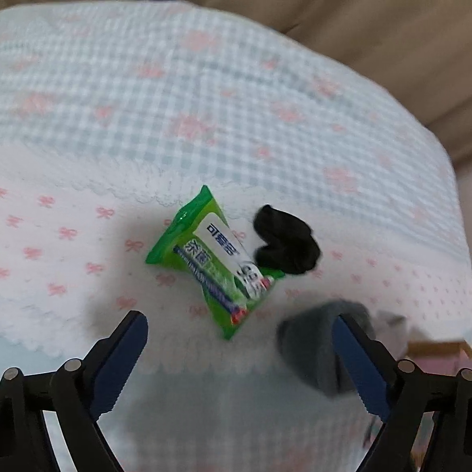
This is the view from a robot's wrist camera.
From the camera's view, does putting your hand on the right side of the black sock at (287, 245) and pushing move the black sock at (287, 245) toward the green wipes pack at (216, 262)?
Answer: yes
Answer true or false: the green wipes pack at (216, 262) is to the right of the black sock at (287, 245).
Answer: false
